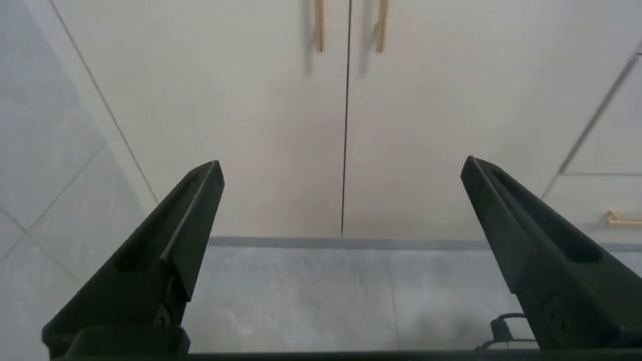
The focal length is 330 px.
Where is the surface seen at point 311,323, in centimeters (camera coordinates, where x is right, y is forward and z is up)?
(-1.7, 71.5, -30.6)

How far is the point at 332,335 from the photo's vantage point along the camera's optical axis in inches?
27.43

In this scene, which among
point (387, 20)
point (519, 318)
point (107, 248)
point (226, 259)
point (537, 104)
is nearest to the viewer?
point (387, 20)

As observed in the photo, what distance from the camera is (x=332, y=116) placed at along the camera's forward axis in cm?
52.0

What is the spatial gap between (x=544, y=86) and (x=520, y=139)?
3.76 inches

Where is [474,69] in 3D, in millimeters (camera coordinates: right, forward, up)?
(219, 452, 162)

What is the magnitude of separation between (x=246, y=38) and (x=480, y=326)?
72.5 centimetres

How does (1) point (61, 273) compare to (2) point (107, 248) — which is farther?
(2) point (107, 248)

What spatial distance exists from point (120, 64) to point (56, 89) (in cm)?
10.2

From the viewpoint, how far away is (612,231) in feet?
2.243

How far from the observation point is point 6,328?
0.405m

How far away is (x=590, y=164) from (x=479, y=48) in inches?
12.82

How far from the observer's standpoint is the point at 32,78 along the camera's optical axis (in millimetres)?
434

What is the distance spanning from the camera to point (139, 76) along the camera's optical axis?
19.09 inches

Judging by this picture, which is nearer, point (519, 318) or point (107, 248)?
point (107, 248)

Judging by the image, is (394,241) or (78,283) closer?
(78,283)

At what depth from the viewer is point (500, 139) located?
533 millimetres

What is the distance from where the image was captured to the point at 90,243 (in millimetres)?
542

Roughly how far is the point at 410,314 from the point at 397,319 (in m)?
0.033

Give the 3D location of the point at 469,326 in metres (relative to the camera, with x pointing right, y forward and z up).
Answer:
(0.329, 0.700, -0.309)

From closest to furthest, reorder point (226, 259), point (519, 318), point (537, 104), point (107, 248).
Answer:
1. point (537, 104)
2. point (107, 248)
3. point (519, 318)
4. point (226, 259)

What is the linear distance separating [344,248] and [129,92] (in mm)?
587

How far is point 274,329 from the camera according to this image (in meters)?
0.708
